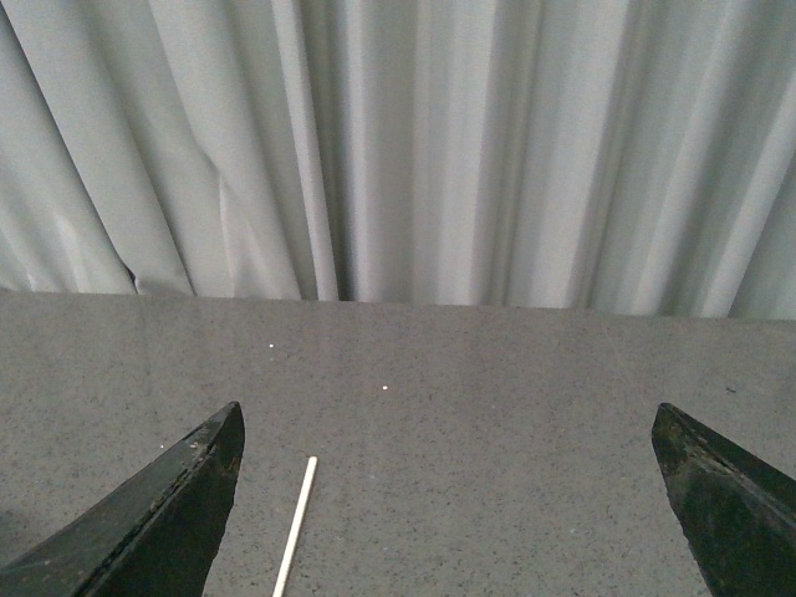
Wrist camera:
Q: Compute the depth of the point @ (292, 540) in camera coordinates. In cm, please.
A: About 38.3 centimeters
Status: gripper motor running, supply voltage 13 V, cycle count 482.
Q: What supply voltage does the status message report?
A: The reported supply voltage is 13 V.
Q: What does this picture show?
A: A thin pale stick lies on a speckled dark grey surface in front of light grey curtains, with two dark gripper fingers reaching in from the sides.
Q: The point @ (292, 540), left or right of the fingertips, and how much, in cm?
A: 9.1 centimeters left
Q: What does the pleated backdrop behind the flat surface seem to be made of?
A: Fabric
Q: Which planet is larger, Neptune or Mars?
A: Neptune
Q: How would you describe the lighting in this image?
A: The lighting is soft and fairly dim, with no harsh shadows.
